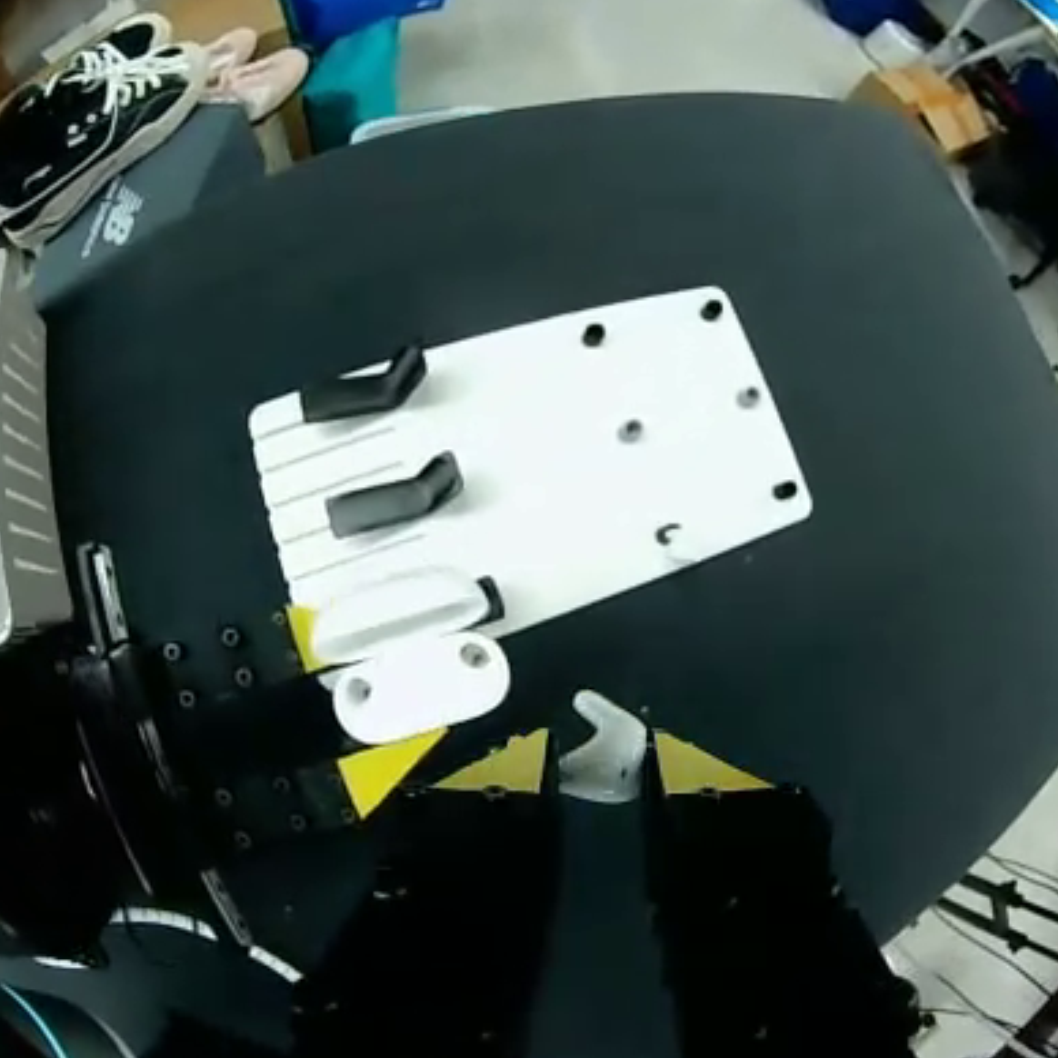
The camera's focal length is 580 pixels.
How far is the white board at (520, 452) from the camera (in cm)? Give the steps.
Real size ≈ 15.8 cm
Endpoints: (484, 335), (570, 608)
Apparent size = √((570 − 484)² + (608 − 335)²) = 286 px
Depth = focal length × real size / apparent size = 580 × 15.8 / 286 = 32.0 cm
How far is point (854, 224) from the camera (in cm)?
40.5
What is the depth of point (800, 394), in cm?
35.9
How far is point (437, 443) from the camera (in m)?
0.293
